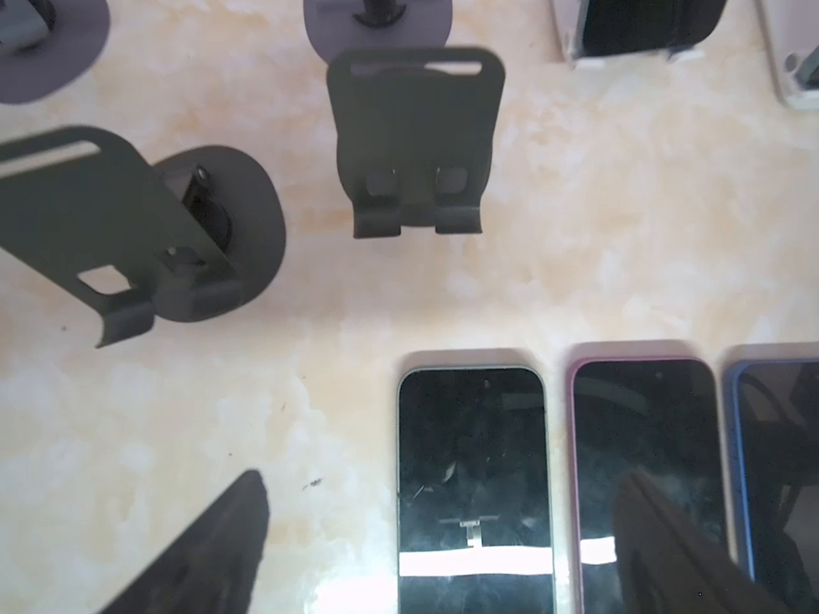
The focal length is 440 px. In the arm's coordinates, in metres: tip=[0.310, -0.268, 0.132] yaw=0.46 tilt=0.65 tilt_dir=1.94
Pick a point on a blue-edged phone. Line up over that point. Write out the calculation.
Blue-edged phone: at (812, 509)
Where the gripper would land: (426, 406)
Gap right in the image: about 0.183 m
Gap up in the image: about -0.046 m
Image right, in the arm's axes = (cos(yaw), sin(yaw)) = (cos(0.46), sin(0.46)) = (0.896, 0.444)
Image up, in the arm's axes = (-sin(yaw), cos(yaw)) = (-0.444, 0.896)
Move = gap right * image right + gap up * image up = 0.183 * (0.896, 0.444) + (-0.046) * (-0.444, 0.896) = (0.184, 0.040) m
New position = tip + move = (0.310, -0.268) + (0.184, 0.040) = (0.494, -0.228) m
Length of the move = sqrt(0.184^2 + 0.040^2) = 0.188 m
Lined up before the move (within 0.02 m)? 0.188 >= 0.02, so no
